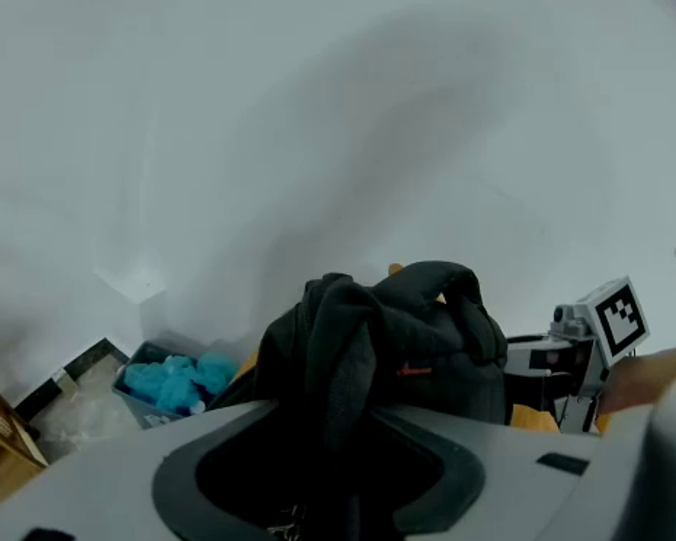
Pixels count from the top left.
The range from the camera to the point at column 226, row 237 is 18.1in.
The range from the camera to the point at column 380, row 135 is 14.6in.
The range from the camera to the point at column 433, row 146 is 14.4in.
